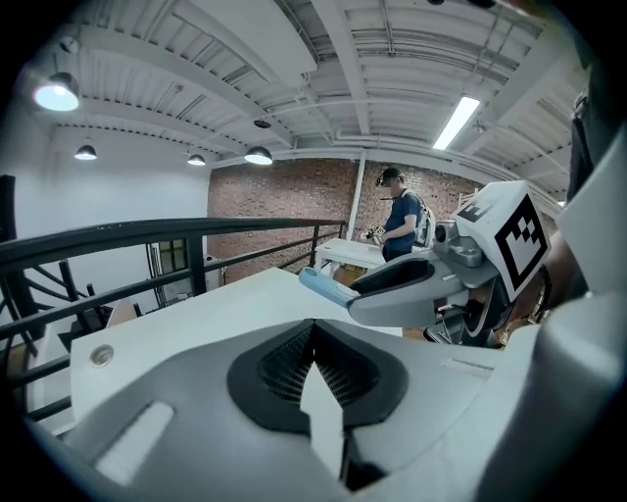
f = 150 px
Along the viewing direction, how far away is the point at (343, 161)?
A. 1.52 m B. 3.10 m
B
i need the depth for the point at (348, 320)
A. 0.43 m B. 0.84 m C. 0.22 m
A
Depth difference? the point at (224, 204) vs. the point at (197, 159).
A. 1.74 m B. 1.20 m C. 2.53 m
A
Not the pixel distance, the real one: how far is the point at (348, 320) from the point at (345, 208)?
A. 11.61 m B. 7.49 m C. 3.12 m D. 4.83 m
C
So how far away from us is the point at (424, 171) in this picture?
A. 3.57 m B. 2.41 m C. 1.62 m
B
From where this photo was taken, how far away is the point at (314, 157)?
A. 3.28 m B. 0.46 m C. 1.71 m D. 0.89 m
A
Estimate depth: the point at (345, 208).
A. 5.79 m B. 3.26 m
B
